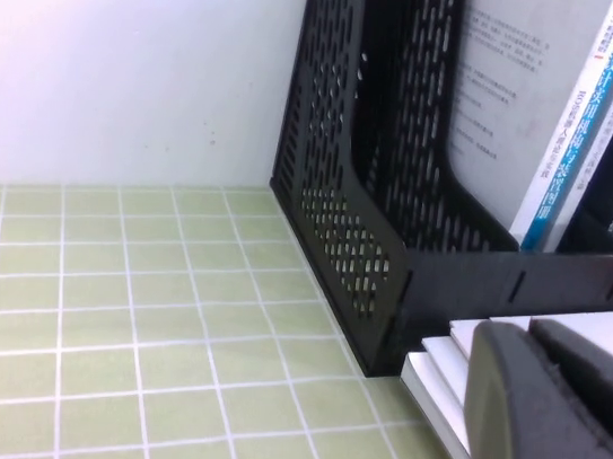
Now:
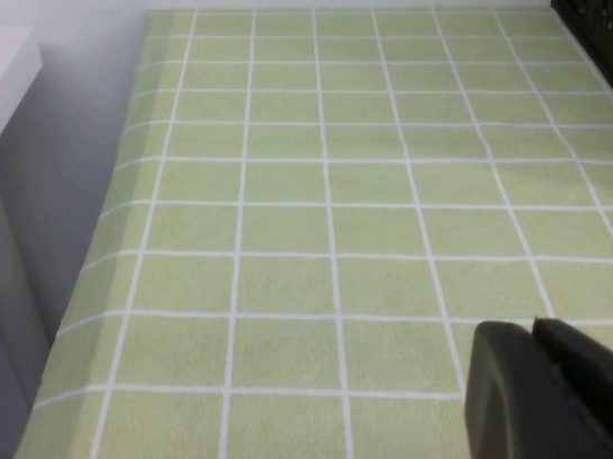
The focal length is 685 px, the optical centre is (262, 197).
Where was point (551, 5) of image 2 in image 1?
[269, 185]
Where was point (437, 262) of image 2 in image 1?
[151, 450]
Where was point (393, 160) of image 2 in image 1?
[122, 345]
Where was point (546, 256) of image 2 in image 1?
[243, 433]
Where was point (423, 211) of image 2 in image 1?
[145, 397]
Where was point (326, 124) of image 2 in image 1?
[64, 310]
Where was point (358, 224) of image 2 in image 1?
[83, 417]
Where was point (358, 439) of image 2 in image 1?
out of view
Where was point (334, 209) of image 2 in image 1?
[63, 402]
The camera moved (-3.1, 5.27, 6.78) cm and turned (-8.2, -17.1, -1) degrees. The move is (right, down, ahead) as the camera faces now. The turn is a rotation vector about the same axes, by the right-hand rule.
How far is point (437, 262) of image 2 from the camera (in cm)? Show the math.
In image 1: (151, 450)
Lens distortion: small
Without the rotation = (151, 450) rotated by (8.2, 17.1, 1) degrees = (354, 342)
Disparity in x = 354 - 437 = -83 px
Pixels from centre = 354 - 262 = 92 px
Depth = (focal length · move right - pixels from centre · move ahead) / disparity = (685 · (-3.1) - 92 · 6.78) / (-83) = (-2123.5 - 623.76) / (-83) = -2747.26 / (-83) = 33.1 cm
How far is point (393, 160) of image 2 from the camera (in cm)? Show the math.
In image 1: (122, 345)
Lens distortion: small
Without the rotation = (122, 345) rotated by (8.2, 17.1, 1) degrees = (328, 242)
Disparity in y = 242 - 160 = 82 px
Pixels from centre = 242 - 197 = 45 px
Depth = (focal length · move down - pixels from centre · move ahead) / disparity = (685 · 5.27 - 45 · 6.78) / 82 = (3609.95 - 305.1) / 82 = 3304.85 / 82 = 40.3 cm
